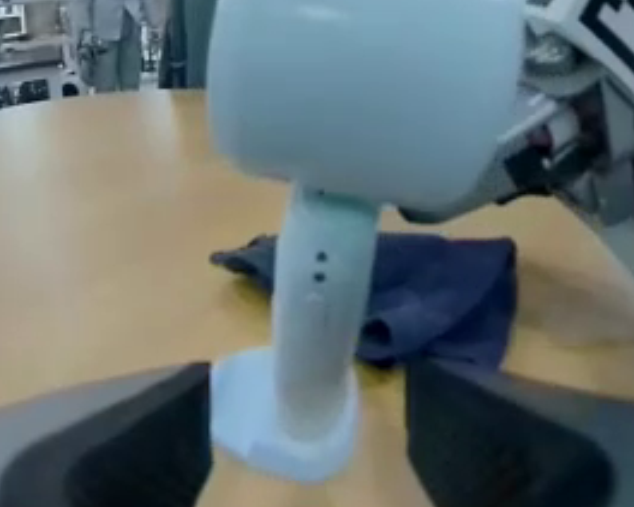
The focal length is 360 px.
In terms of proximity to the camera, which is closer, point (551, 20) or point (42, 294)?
point (551, 20)

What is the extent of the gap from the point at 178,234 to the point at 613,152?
0.303m

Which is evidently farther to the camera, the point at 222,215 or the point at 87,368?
the point at 222,215

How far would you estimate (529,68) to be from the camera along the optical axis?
0.573 ft

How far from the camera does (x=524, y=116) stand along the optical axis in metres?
0.167

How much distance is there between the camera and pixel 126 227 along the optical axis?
0.284 m

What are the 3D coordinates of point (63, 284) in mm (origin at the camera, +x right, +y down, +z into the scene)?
(-174, 27, 220)

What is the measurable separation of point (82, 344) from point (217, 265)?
4.04 inches

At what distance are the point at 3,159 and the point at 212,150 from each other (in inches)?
11.10

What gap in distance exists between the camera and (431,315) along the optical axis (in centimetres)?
20.9

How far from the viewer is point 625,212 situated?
194 millimetres

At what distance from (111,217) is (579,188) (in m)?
0.360

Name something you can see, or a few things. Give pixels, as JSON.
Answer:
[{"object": "cloth", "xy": [443, 291]}]

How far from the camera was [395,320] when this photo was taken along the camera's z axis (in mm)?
200

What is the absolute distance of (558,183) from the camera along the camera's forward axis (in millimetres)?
198

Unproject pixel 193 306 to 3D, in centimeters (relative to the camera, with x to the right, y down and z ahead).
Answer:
(-7.9, 3.5, 22.6)

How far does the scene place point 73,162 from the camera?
1.221 feet

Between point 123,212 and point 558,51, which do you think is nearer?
point 558,51
